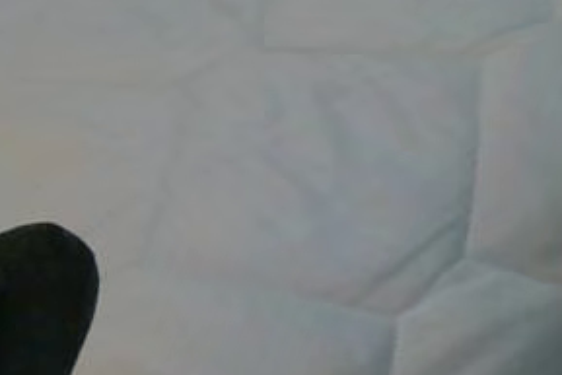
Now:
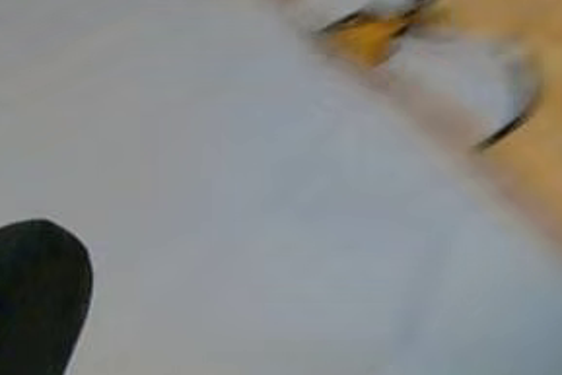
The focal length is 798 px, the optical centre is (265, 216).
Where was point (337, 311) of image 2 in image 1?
out of view
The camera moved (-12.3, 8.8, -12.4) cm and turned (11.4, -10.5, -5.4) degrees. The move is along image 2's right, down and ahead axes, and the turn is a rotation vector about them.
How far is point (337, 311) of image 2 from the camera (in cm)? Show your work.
Match in image 1: out of view, so can't triangulate
Depth by eye ≈ 38.3 cm
